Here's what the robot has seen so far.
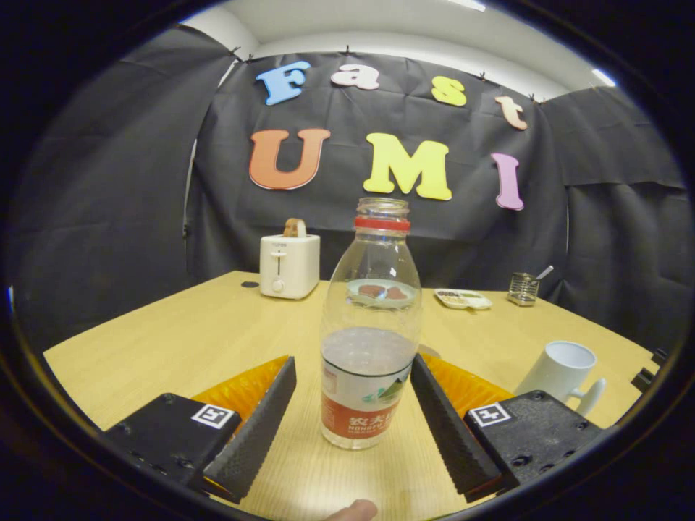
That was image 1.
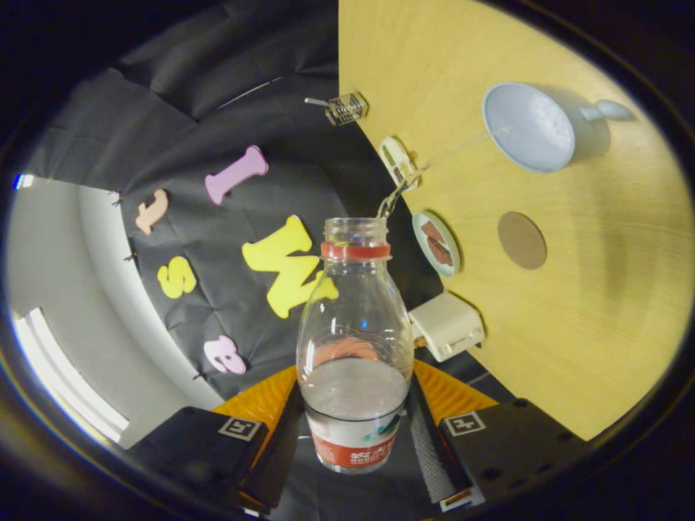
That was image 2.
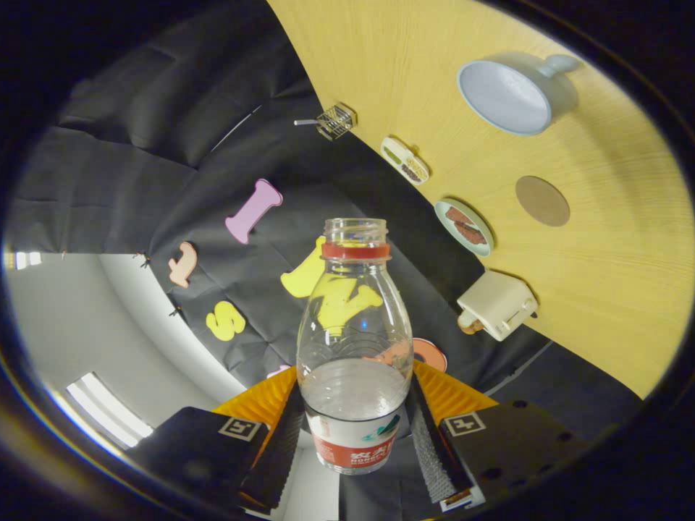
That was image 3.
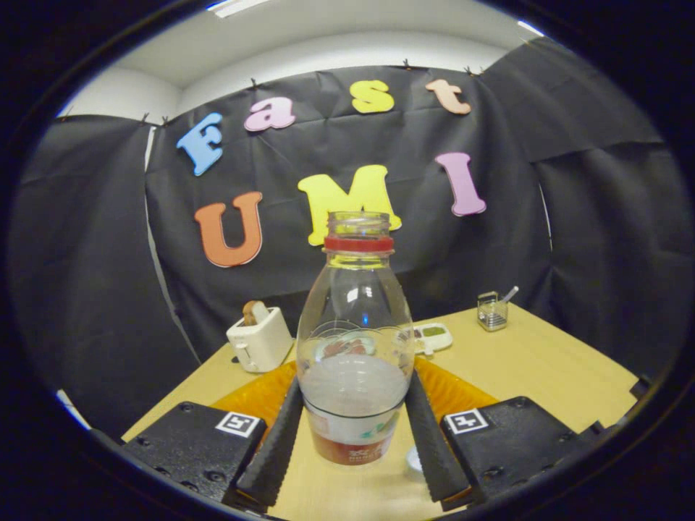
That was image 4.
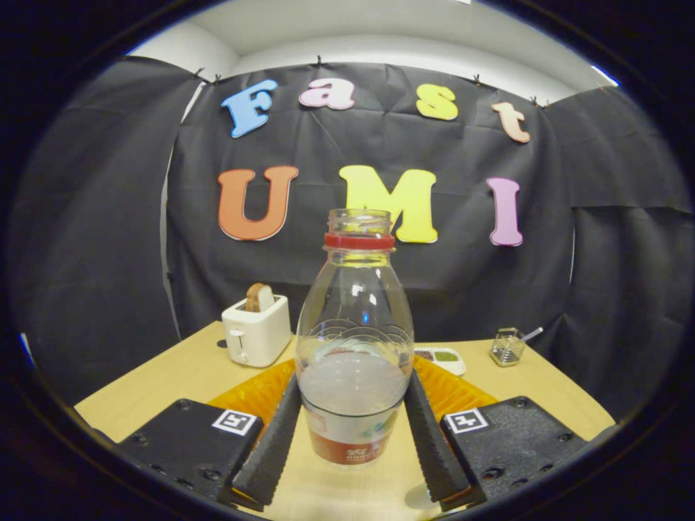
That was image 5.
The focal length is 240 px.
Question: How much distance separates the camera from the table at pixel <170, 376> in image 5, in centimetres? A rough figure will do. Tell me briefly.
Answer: Close to 39 cm.

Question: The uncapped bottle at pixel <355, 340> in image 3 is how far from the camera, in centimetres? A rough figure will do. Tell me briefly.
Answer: Estimated at 9 cm.

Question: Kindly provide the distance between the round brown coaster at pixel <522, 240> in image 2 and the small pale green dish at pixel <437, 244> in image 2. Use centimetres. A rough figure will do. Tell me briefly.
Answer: Best guess: 28 cm.

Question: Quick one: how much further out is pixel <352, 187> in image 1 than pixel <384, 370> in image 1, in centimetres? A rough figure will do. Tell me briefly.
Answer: Approximately 70 cm.

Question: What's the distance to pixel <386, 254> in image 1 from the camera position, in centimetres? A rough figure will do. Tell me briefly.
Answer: Around 12 cm.

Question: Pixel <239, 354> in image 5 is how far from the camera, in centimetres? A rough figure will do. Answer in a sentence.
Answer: Its depth is about 49 cm.

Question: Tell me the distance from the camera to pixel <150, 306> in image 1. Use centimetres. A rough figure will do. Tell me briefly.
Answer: Depth: 38 cm.

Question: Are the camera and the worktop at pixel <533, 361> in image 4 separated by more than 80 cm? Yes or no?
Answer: No.

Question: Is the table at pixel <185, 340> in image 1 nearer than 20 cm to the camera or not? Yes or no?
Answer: No.

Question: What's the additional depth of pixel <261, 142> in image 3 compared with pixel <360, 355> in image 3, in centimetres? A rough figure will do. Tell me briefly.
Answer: Something like 76 cm.

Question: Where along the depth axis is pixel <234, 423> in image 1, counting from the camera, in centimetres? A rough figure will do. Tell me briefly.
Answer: 6 cm, roughly.

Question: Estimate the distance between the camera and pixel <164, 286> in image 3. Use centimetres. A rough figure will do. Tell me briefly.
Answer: 113 cm, roughly.

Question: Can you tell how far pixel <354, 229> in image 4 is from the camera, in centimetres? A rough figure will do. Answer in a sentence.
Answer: It's 10 cm away.

